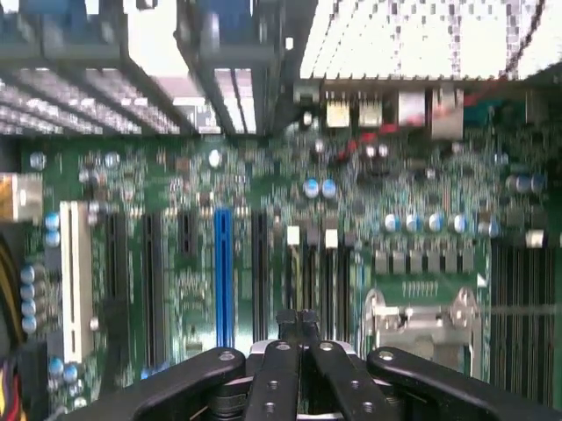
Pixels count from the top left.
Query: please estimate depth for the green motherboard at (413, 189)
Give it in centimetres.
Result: 20.7 centimetres
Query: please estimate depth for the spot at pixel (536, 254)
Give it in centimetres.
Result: 20.8 centimetres
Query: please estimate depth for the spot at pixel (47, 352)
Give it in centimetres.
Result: 19.6 centimetres
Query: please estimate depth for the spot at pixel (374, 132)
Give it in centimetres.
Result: 19.9 centimetres
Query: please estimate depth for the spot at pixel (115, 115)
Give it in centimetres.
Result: 15.4 centimetres
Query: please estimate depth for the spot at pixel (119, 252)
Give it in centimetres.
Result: 19.7 centimetres
